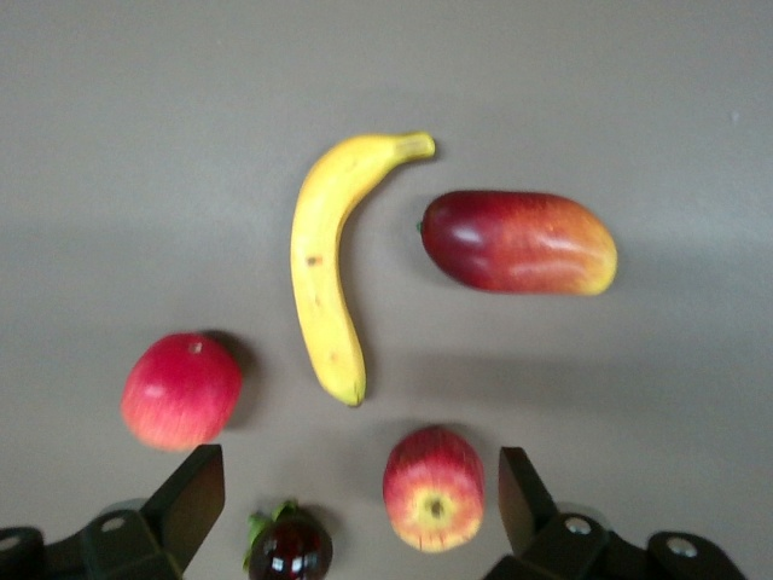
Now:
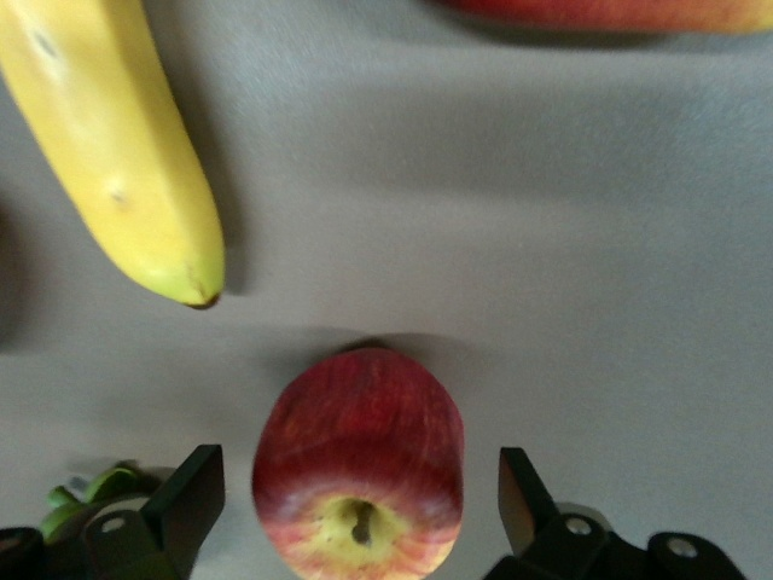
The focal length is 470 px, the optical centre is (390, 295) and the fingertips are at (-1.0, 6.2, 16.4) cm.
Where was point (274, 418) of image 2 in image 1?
[392, 460]
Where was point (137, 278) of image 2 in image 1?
[331, 392]
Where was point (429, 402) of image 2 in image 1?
[466, 453]
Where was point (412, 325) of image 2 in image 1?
[453, 418]
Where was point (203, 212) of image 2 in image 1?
[360, 361]
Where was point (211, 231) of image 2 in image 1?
[363, 369]
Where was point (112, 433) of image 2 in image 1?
[286, 481]
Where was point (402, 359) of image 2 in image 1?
[450, 434]
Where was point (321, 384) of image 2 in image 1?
[414, 442]
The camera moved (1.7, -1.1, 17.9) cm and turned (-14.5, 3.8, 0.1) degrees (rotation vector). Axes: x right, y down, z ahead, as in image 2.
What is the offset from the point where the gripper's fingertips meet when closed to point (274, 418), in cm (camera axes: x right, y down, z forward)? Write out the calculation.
In image 1: (392, 460)
Lens distortion: small
With the camera's turn undone = (392, 460) rotated by (14.5, -3.8, -0.1) degrees = (362, 335)
Parallax in x = 362 − 274 = 88 px
Pixels from centre = 362 − 390 = -28 px
Depth = (focal length × move right − pixels from centre × move ahead) ÷ parallax = (470 × 1.7 − (-28) × 17.9) ÷ 88 = (799 − (-501.2)) ÷ 88 = 1300.2 ÷ 88 = 14.8 cm
Right of the camera = (x − centre x) × depth ÷ focal length = (274 − 390) × 14.8 ÷ 470 = -3.7 cm
Down from the camera = (y − centre y) × depth ÷ focal length = (418 − 295) × 14.8 ÷ 470 = 3.9 cm
From the fingertips = (right, down, depth) − fingertips = (-3.7, 3.9, 14.8) − (-1.0, 6.2, 16.4) = (-2.7, -2.3, -1.6) cm
Between the fingers? no
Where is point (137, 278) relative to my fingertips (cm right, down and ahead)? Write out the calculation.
In image 1: (331, 392)
Lens distortion: small
With the camera's turn undone = (331, 392) rotated by (14.5, -3.8, -0.1) degrees = (300, 272)
Parallax in x = 300 − 137 = 163 px
Pixels from centre = 300 − 390 = -90 px
Depth = (focal length × move right − pixels from centre × move ahead) ÷ parallax = (470 × 1.7 − (-90) × 17.9) ÷ 163 = (799 − (-1611)) ÷ 163 = 2410 ÷ 163 = 14.8 cm
Right of the camera = (x − centre x) × depth ÷ focal length = (137 − 390) × 14.8 ÷ 470 = -8.0 cm
Down from the camera = (y − centre y) × depth ÷ focal length = (278 − 295) × 14.8 ÷ 470 = -0.5 cm
From the fingertips = (right, down, depth) − fingertips = (-8.0, -0.5, 14.8) − (-1.0, 6.2, 16.4) = (-7.0, -6.7, -1.6) cm
Between the fingers? no
